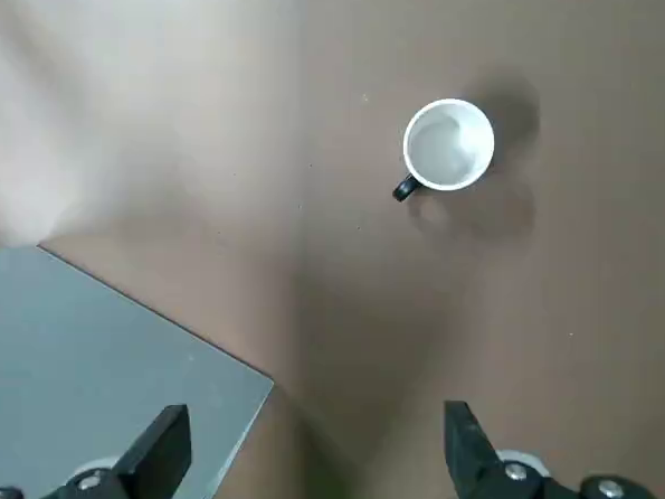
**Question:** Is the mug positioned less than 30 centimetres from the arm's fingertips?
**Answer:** No.

